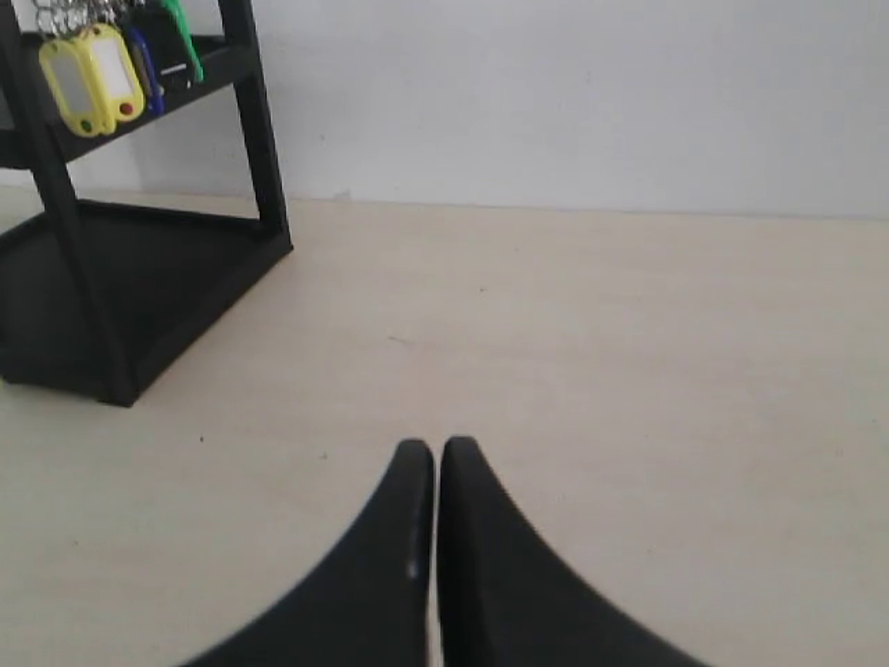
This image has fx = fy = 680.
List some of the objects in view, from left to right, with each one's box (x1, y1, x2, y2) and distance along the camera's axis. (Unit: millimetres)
black metal rack: [0, 0, 292, 406]; 397 mm
yellow key tag: [39, 39, 117, 138]; 345 mm
yellow key tag: [72, 24, 146, 122]; 355 mm
black key tag: [128, 3, 197, 93]; 386 mm

